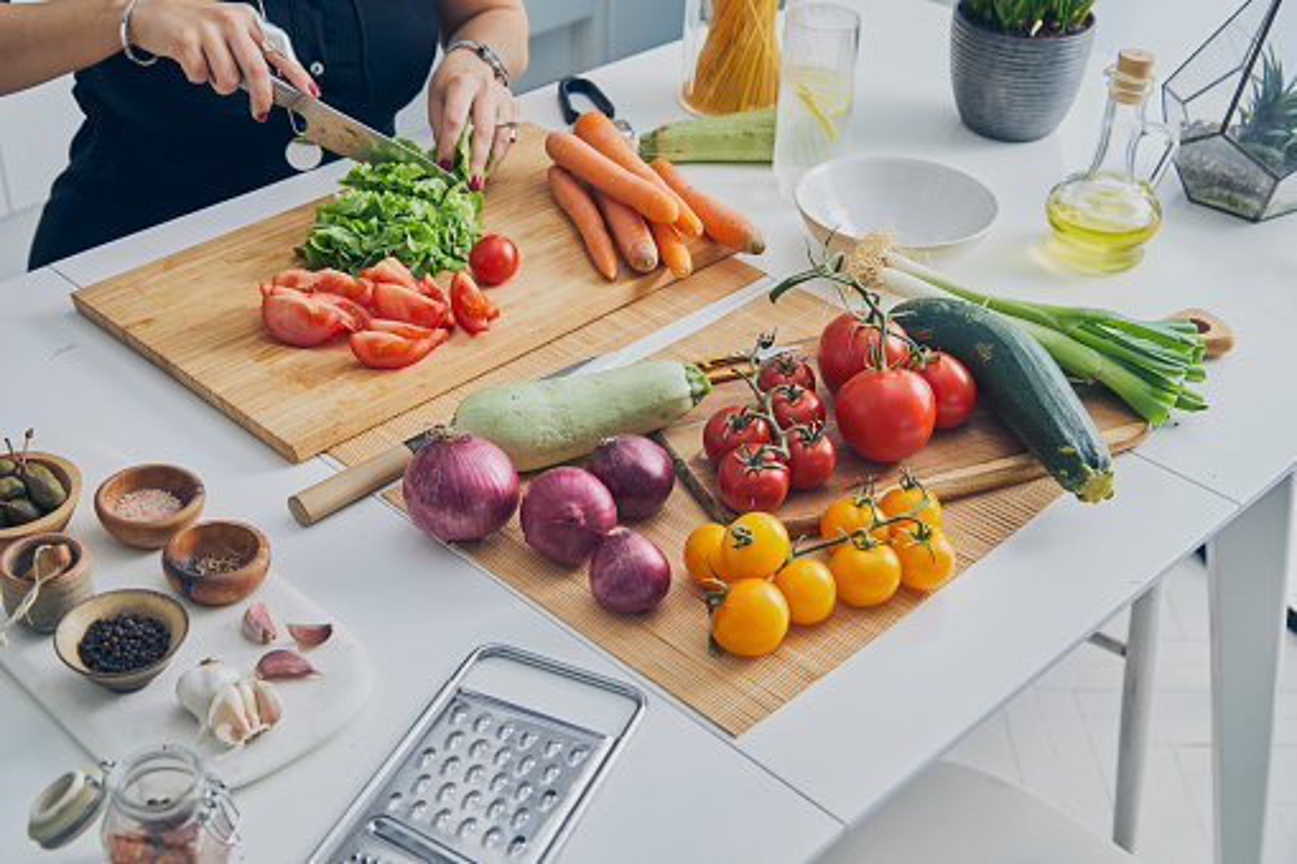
Query: Say the depth of the green zucchini located at [579, 409].
Result: Somewhere near 125 centimetres.
Query: Estimate depth: the bunch of carrots located at [635, 202].
Result: About 147 centimetres from the camera.
Query: quick check: the white ceramic bowl located at [898, 205] or point [465, 526] closer to cam?
Result: Point [465, 526] is closest.
Query: I'd like the distance from the camera to the glass oil bottle located at [1112, 182].
Result: Roughly 149 centimetres.
Query: Using depth, how far is the glass oil bottle located at [1112, 182] from the green zucchini located at [579, 409]?
Result: I'd say 47 centimetres.
Query: If I'm looking through this camera, how far away is point [987, 36]?
Result: Roughly 159 centimetres from the viewpoint.
Query: So how far away from us is point [462, 513] in this picture?
Result: Approximately 119 centimetres.
